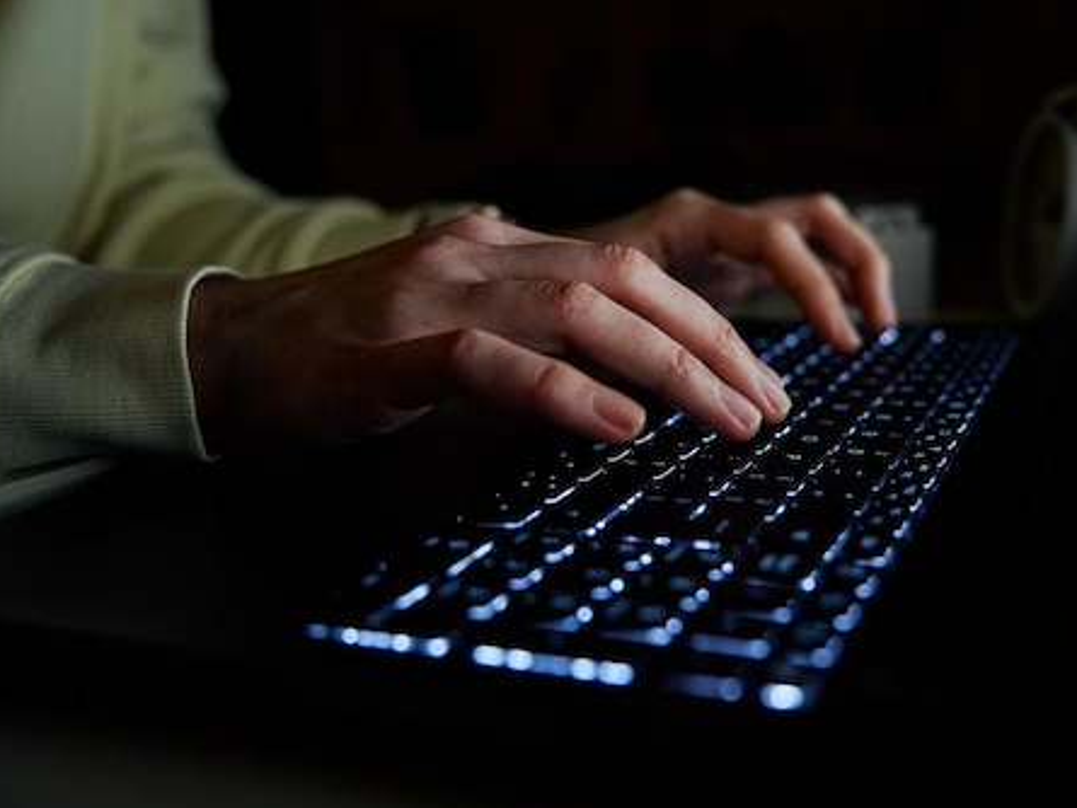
When you look at this picture and think about how far things are from the camera, which would you say is nearer, the sweater cuff seen at column 78, row 366 or the laptop keyboard seen at column 700, row 535? The laptop keyboard is closer.
